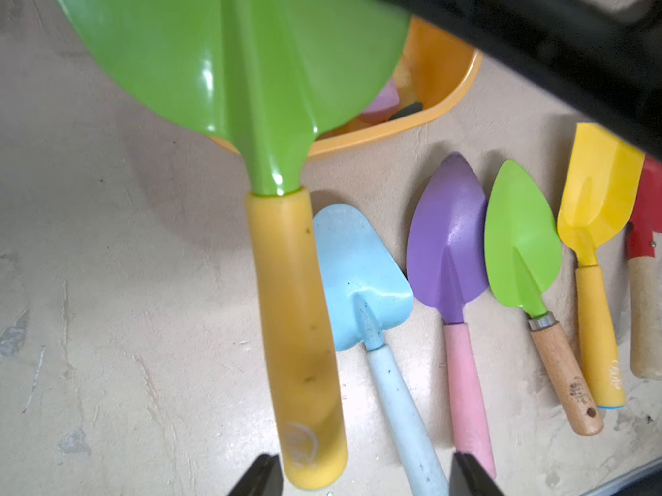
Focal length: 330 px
Is the list [the light blue shovel at (368, 293), the red shovel at (660, 194)] already sorted by image x from smallest to largest, with x growing rightward? Yes.
If a sheet were pulled sideways across the picture so it covered the light blue shovel at (368, 293) before the yellow shovel at (604, 172), which side would it come from, right or left? Left.
If you cut out the purple shovel at (447, 272) and the yellow shovel at (604, 172) and pasted them in a row reversing their left-to-right order, which would be leftmost, the purple shovel at (447, 272) or the yellow shovel at (604, 172)? The yellow shovel.
Would at least one of these be false in the camera view: 'the red shovel at (660, 194) is right of the gripper', 'the gripper is left of the red shovel at (660, 194)'? No.
For a grab at the centre of this view, which way would the grab be too far relative to the purple shovel at (447, 272), left or right? Left.
